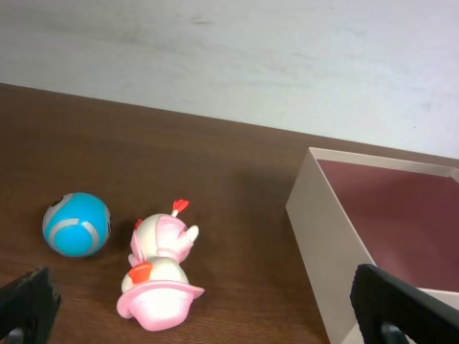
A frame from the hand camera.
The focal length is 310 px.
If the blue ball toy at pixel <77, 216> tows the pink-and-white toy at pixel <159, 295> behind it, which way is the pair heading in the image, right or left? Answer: left
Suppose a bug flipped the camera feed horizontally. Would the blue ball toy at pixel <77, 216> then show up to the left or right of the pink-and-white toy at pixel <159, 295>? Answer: right
